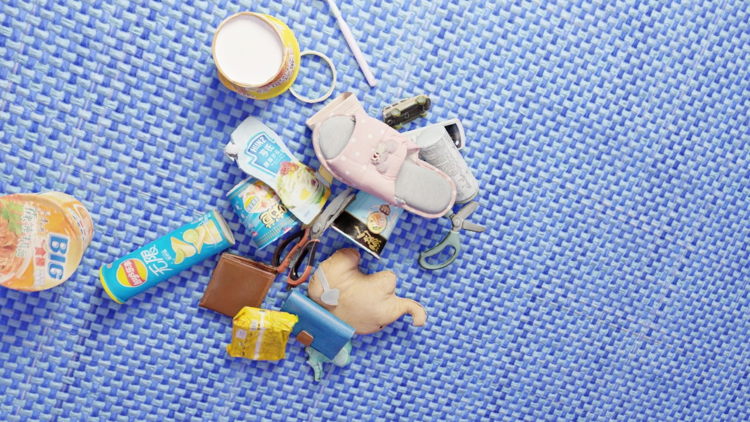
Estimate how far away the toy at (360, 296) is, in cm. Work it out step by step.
Endpoints: (328, 257), (421, 326)
True size ~ 21.2 cm
Apparent size = sqrt((421 - 328)**2 + (326 - 257)**2) = 116 px
Focal length ~ 540 px
Distance from the camera = focal length * true size / apparent size = 540 * 21.2 / 116 = 98.7 cm
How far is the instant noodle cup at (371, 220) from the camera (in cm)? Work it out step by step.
Endpoints: (340, 214), (388, 239)
True size ~ 9.6 cm
Apparent size = sqrt((388 - 340)**2 + (239 - 214)**2) = 54 px
Distance from the camera = focal length * true size / apparent size = 540 * 9.6 / 54 = 96.0 cm
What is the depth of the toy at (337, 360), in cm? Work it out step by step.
Endpoints: (306, 362), (350, 355)
True size ~ 8.4 cm
Apparent size = sqrt((350 - 306)**2 + (362 - 355)**2) = 45 px
Distance from the camera = focal length * true size / apparent size = 540 * 8.4 / 45 = 100.8 cm
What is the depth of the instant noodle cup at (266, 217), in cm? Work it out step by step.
Endpoints: (241, 180), (278, 238)
True size ~ 11.7 cm
Apparent size = sqrt((278 - 241)**2 + (238 - 180)**2) = 69 px
Distance from the camera = focal length * true size / apparent size = 540 * 11.7 / 69 = 91.6 cm
